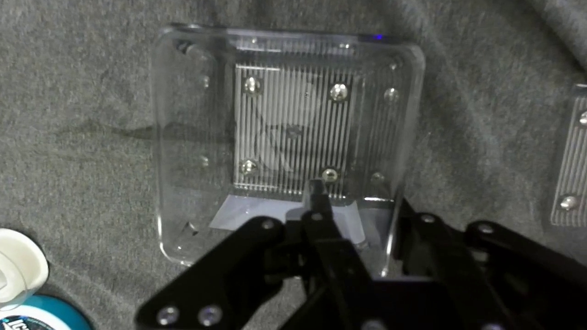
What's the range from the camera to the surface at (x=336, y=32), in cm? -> 18.9cm
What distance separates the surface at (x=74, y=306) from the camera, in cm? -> 26.7cm
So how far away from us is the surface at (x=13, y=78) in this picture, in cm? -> 21.9cm
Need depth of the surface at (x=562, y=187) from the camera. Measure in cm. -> 20.0cm
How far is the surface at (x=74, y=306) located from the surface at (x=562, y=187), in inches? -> 14.0in
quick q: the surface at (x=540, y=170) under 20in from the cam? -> Yes
